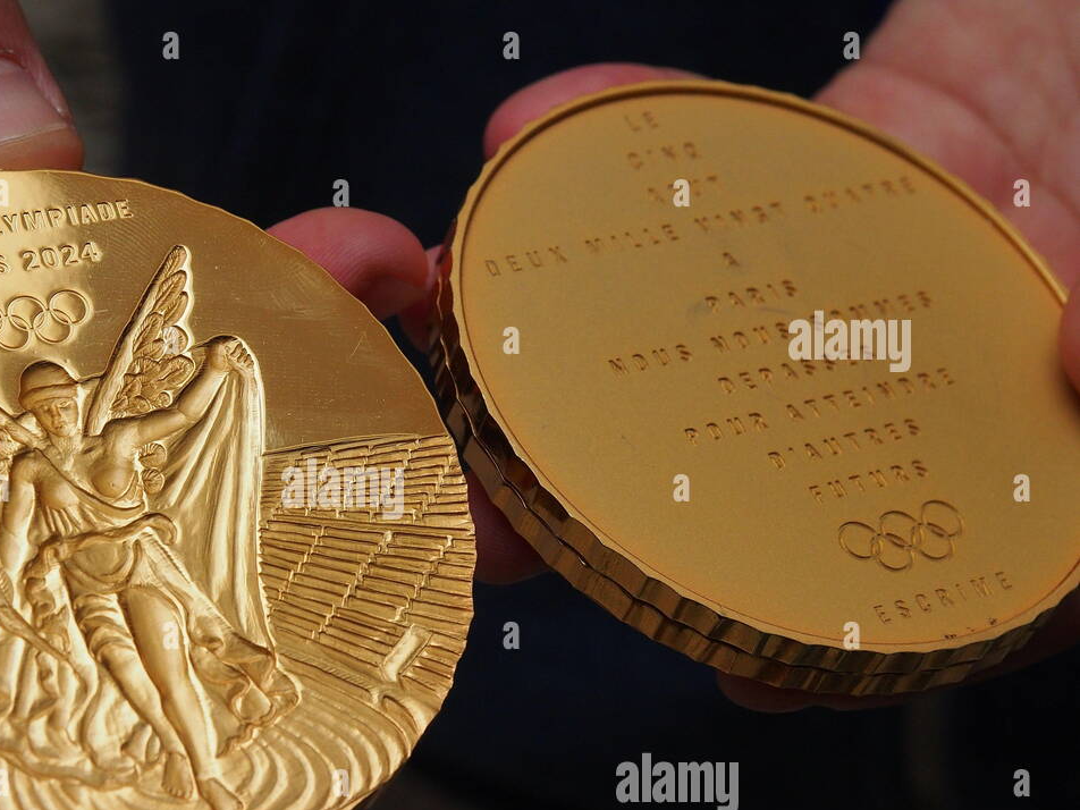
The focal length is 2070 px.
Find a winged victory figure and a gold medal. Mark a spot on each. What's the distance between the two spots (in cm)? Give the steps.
Winged victory figure: pixel (104, 555), depth ≈ 21.8 cm
Gold medal: pixel (72, 543), depth ≈ 21.8 cm
Offset across the image ≈ 0.4 cm
Depth offset = 21.8 - 21.8 = 0.0 cm
Distance = √(offset across the image² + depth offset²) = √(0.4² + 0.0²) = 0.4 cm
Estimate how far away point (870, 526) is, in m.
0.239
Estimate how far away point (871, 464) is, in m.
0.244
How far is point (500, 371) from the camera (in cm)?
24.0
